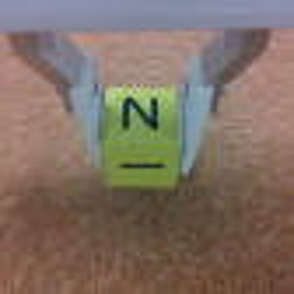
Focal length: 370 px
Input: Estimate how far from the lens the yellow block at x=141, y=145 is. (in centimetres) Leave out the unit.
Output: 16.7
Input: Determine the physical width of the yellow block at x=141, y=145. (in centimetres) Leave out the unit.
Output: 3.3
